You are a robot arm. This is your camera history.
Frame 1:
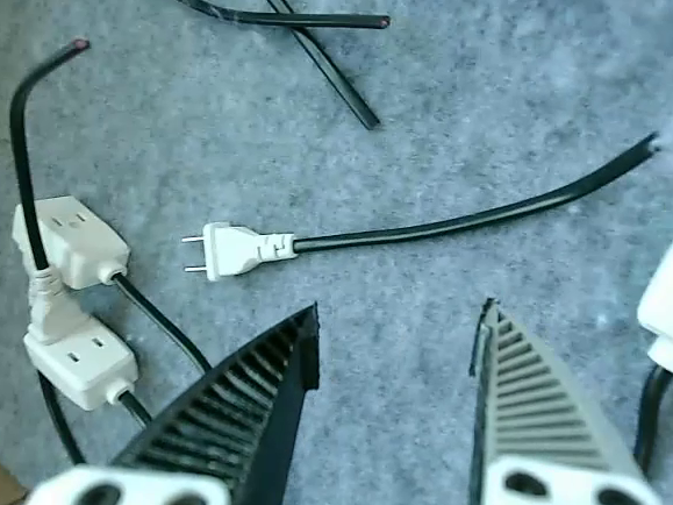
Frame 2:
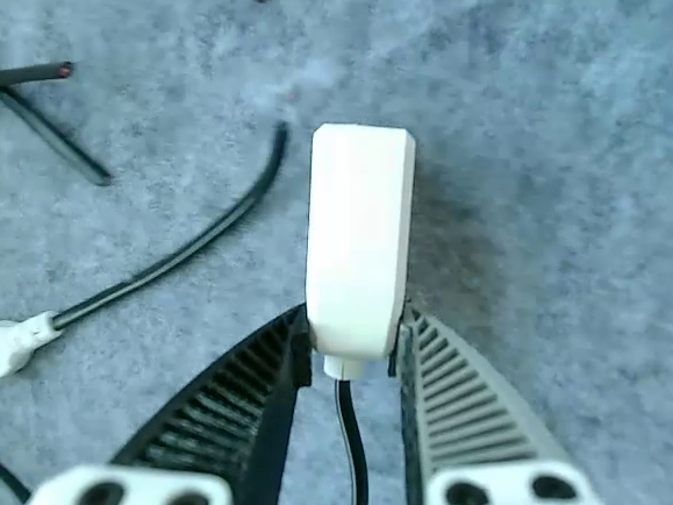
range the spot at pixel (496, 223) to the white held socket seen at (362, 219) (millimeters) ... 39
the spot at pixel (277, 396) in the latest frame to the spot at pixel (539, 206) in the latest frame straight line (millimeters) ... 76
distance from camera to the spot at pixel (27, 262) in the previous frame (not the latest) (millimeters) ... 247
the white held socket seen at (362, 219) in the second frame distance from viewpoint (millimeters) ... 112
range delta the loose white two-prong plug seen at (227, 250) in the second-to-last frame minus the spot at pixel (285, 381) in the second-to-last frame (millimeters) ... 109
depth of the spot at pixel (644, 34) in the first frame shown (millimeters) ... 143
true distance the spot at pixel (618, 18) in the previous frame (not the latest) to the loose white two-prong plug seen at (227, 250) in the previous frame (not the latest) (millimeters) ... 155
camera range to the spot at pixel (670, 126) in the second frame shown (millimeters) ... 113
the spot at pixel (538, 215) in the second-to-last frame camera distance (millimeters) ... 160
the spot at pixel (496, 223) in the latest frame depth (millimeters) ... 130
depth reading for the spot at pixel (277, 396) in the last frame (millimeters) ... 100
